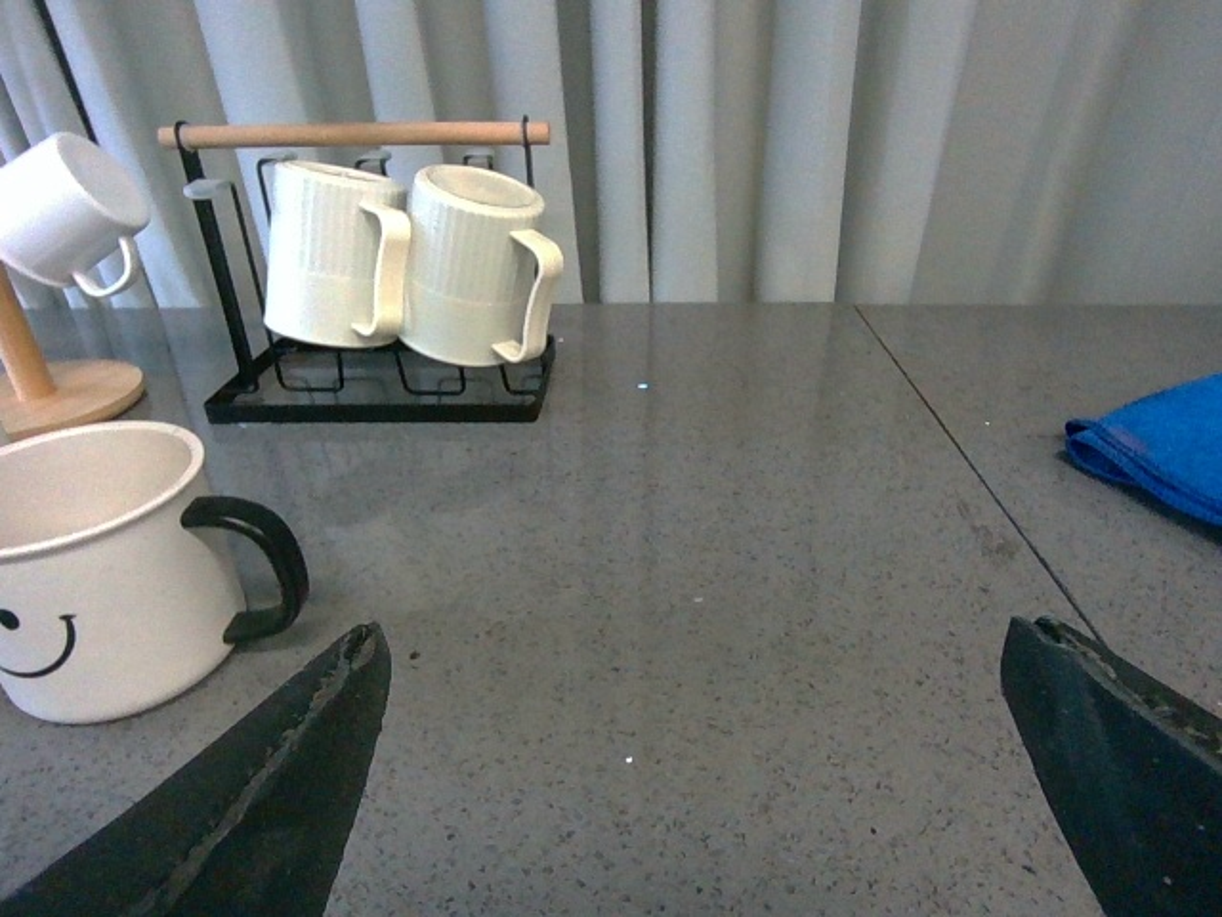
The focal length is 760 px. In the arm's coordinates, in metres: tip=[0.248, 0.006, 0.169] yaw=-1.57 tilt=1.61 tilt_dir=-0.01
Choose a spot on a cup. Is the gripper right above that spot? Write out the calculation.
Cup: at (121, 591)
Where the gripper would land: below the image
Offset right in the image: about -0.183 m
Offset up in the image: about 0.135 m
Image right, in the arm's axes = (cos(yaw), sin(yaw)) = (cos(-1.57), sin(-1.57)) = (0.001, -1.000)
Image up, in the arm's axes = (-sin(yaw), cos(yaw)) = (1.000, 0.001)
Move = offset right * image right + offset up * image up = -0.183 * (0.001, -1.000) + 0.135 * (1.000, 0.001) = (0.135, 0.183) m
Goal = tip + move = (0.248, 0.006) + (0.135, 0.183) = (0.383, 0.189) m
Distance to move = sqrt(0.135^2 + 0.183^2) = 0.227 m
Lined up (within 0.02 m)? 0.227 >= 0.02, so no
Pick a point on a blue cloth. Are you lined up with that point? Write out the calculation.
Blue cloth: at (1156, 444)
Where the gripper would land: below the image
Offset right in the image: about 0.278 m
Offset up in the image: about 0.283 m
Image right, in the arm's axes = (cos(yaw), sin(yaw)) = (cos(-1.57), sin(-1.57)) = (0.001, -1.000)
Image up, in the arm's axes = (-sin(yaw), cos(yaw)) = (1.000, 0.001)
Move = offset right * image right + offset up * image up = 0.278 * (0.001, -1.000) + 0.283 * (1.000, 0.001) = (0.283, -0.278) m
Goal = tip + move = (0.248, 0.006) + (0.283, -0.278) = (0.531, -0.272) m
Distance to move = sqrt(0.283^2 + (-0.278)^2) = 0.397 m
Lined up (within 0.02 m)? 0.397 >= 0.02, so no
